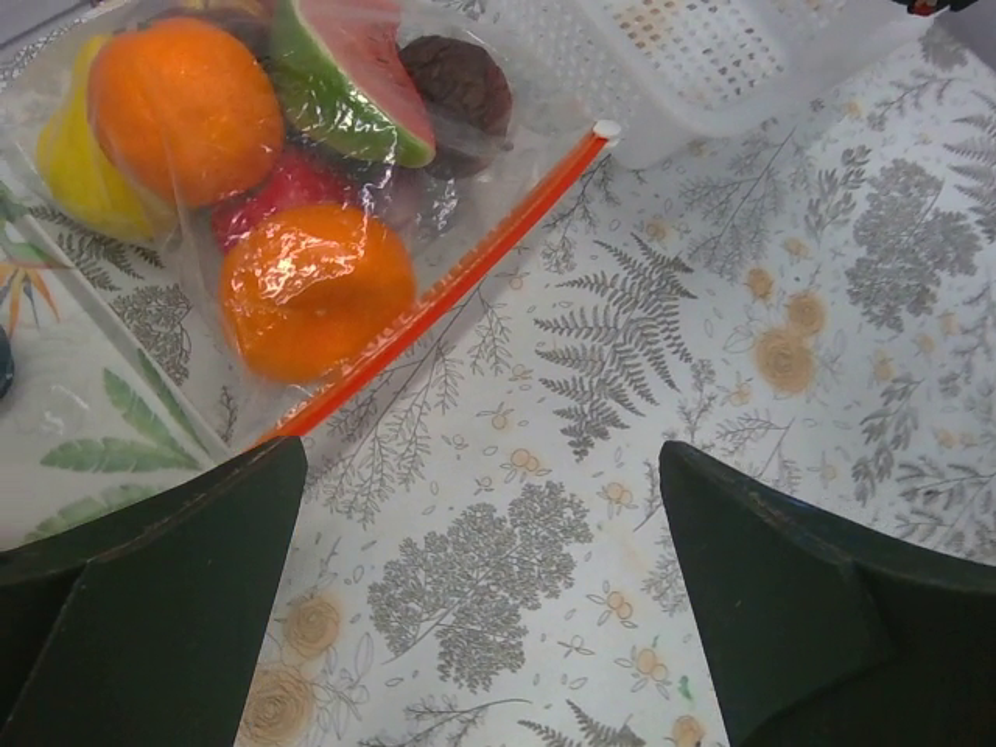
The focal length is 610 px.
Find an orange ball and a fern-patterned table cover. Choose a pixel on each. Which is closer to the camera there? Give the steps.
Orange ball: at (184, 108), depth: about 23.4 cm
Fern-patterned table cover: at (772, 299), depth: about 41.5 cm
Compare the depths: 23.4 < 41.5
Closer: orange ball
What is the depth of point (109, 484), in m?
0.300
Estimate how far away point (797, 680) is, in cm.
8.4
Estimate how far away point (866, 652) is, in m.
0.069
